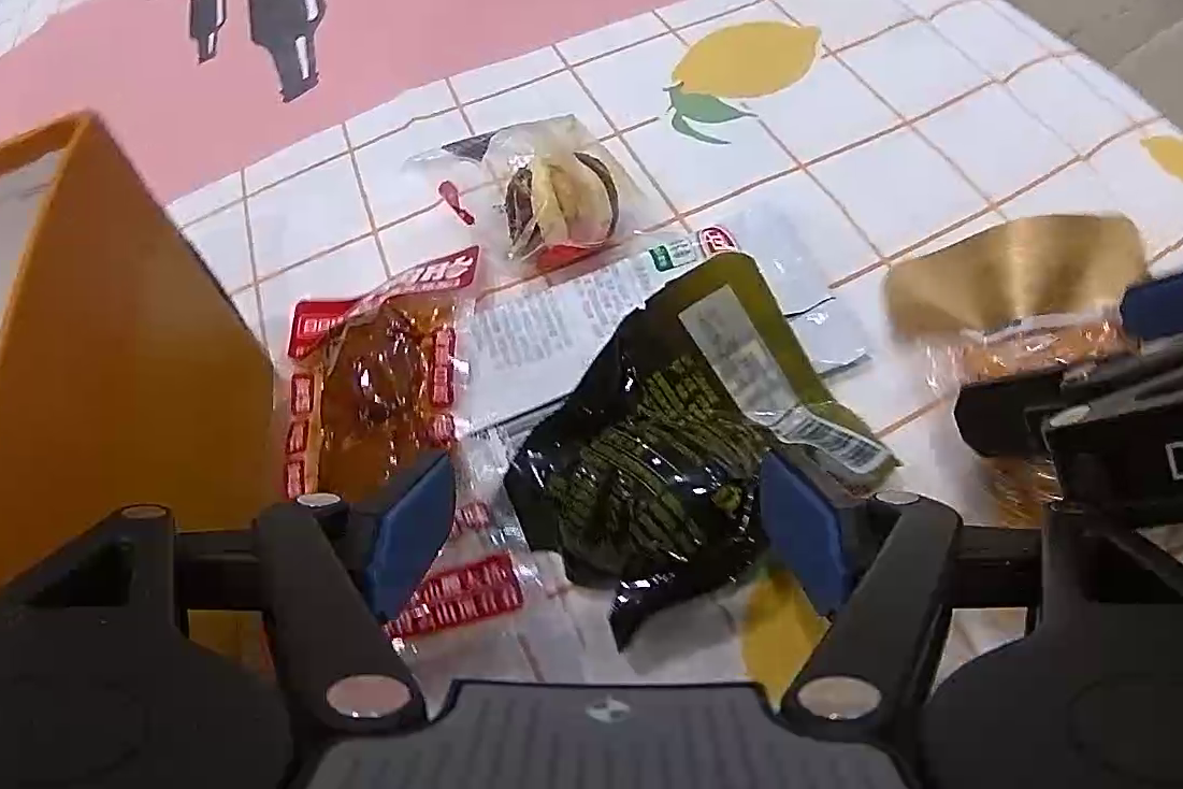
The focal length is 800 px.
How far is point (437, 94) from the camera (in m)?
0.324
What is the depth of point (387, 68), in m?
0.342
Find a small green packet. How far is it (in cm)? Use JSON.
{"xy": [635, 478], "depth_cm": 17.6}
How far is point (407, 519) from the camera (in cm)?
11.1
